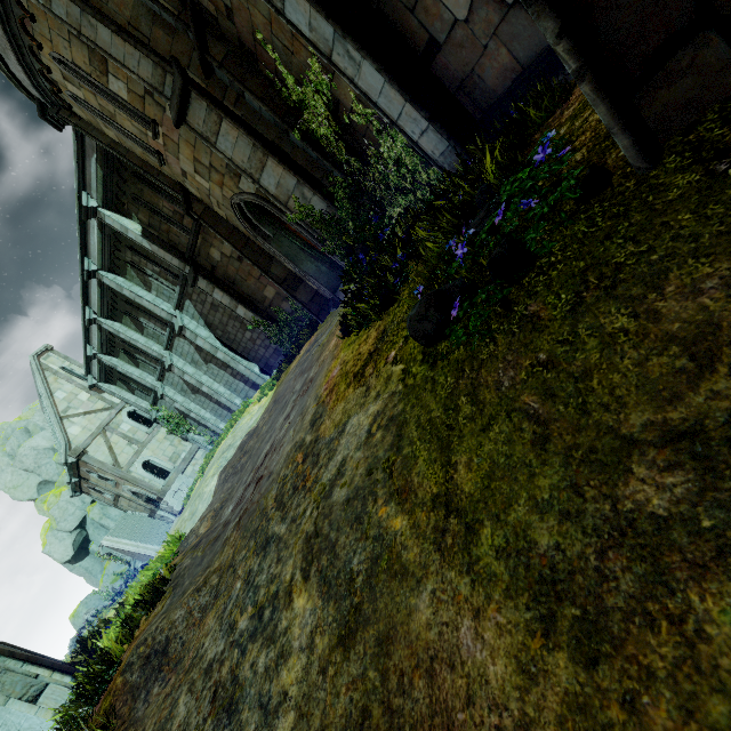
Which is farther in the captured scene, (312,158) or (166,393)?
(166,393)

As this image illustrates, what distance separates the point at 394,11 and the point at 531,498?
553cm

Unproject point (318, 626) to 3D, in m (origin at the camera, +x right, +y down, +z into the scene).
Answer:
(-0.26, 1.44, 2.01)

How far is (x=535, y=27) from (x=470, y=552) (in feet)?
15.0

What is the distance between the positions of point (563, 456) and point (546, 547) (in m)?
0.32

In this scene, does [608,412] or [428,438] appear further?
[428,438]

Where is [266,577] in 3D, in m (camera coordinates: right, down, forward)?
(-0.78, 1.68, 2.90)

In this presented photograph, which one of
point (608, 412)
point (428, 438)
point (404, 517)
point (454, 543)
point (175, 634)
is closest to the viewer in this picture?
point (608, 412)

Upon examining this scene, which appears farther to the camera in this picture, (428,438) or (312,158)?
(312,158)

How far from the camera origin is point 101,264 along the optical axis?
1655 cm

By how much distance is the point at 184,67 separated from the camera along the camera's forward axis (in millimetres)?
7848

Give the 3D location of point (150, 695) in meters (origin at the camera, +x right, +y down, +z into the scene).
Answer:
(-2.15, 3.29, 3.65)

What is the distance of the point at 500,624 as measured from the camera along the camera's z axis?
1.20m

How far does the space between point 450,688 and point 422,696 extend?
148mm

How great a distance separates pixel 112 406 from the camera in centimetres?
2495

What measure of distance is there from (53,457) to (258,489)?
136 ft

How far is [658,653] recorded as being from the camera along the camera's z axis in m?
0.88

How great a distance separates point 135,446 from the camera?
24500 millimetres

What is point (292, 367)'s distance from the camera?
12328mm

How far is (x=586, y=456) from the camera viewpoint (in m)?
1.27

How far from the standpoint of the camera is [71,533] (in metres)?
32.6

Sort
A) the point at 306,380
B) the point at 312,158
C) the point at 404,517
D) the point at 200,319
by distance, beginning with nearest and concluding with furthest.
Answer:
the point at 404,517 < the point at 306,380 < the point at 312,158 < the point at 200,319

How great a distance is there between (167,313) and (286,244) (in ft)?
31.7
